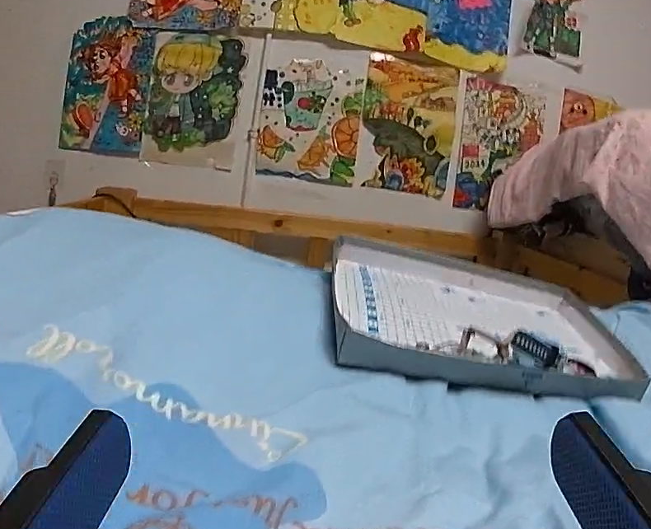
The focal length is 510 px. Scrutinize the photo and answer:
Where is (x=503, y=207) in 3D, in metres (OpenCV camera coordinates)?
(0.448, -0.145, 1.218)

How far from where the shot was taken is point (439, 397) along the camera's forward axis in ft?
1.389

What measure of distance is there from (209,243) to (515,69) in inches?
45.82

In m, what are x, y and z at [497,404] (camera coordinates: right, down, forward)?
(0.155, 0.127, 0.428)

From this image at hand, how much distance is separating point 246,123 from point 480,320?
2.983ft

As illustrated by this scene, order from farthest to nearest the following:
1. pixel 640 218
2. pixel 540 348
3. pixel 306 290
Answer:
pixel 640 218
pixel 306 290
pixel 540 348

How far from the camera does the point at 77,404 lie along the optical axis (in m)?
0.258

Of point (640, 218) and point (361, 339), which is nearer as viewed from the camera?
point (361, 339)

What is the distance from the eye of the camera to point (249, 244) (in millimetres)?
1299

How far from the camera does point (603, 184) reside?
31.31 inches

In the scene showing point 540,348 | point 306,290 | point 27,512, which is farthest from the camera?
point 306,290

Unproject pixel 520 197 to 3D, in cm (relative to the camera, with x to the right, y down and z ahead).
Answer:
(47.1, -16.4, 116.1)

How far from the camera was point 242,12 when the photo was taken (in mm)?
1215

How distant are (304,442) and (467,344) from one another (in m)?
0.225

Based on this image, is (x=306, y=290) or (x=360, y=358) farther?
(x=306, y=290)

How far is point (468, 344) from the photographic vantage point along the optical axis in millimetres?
509

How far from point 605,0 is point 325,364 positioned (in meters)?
1.546

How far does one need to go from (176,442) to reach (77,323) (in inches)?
4.34

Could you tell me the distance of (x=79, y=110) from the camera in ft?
4.017

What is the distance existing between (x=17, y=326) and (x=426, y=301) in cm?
43.5

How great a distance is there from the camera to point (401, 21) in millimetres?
1256

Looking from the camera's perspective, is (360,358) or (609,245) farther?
(609,245)

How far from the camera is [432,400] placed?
0.419 m
